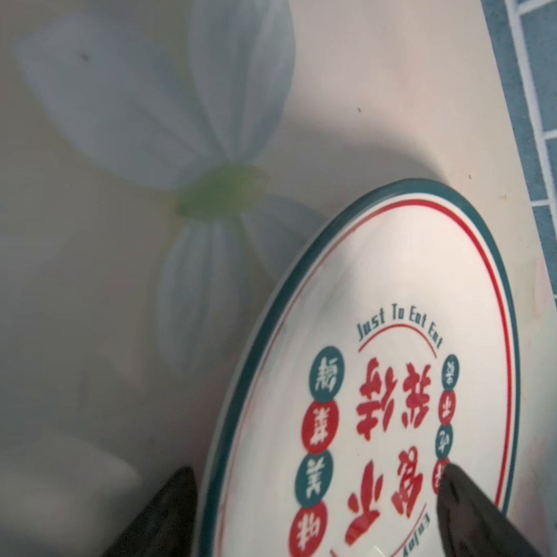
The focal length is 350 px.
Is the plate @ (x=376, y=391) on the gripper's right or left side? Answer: right
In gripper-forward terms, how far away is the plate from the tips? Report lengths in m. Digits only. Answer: 0.050
